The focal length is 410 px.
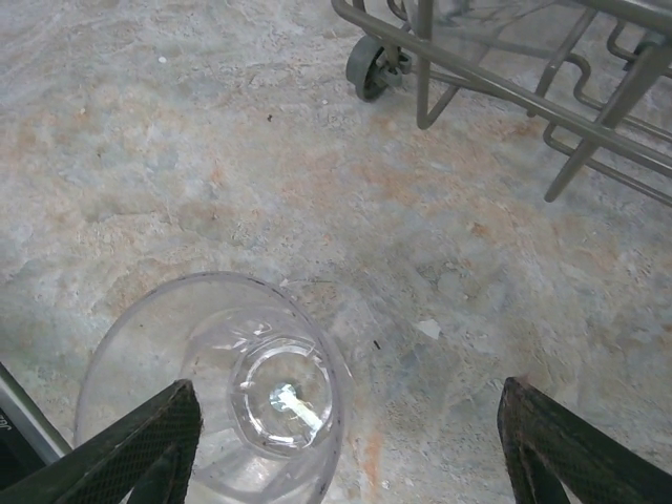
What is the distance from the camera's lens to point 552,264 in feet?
0.647

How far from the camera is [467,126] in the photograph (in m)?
0.224

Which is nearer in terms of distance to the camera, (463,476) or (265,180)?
(463,476)

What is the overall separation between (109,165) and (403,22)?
0.204 metres

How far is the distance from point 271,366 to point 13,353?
0.160 metres

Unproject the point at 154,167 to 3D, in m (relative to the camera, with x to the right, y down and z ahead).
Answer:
(-0.115, -0.053, 0.253)

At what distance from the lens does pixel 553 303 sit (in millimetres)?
192

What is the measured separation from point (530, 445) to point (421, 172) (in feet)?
0.535

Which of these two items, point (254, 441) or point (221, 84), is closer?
point (254, 441)

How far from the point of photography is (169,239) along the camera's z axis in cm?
23.8

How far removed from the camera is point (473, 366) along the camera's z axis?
19.1cm

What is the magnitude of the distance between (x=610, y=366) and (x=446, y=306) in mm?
75

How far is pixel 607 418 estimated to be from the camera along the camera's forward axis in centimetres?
17.6

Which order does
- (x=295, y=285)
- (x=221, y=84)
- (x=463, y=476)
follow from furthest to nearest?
(x=221, y=84), (x=295, y=285), (x=463, y=476)

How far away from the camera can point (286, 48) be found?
260mm

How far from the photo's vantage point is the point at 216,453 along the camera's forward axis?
0.622ft

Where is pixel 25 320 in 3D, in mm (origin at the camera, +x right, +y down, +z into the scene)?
(-186, 40, 241)

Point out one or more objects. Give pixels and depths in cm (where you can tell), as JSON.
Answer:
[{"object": "counter", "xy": [210, 126], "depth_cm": 25.4}, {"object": "clear cup", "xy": [226, 389]}, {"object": "rack", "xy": [494, 84]}]
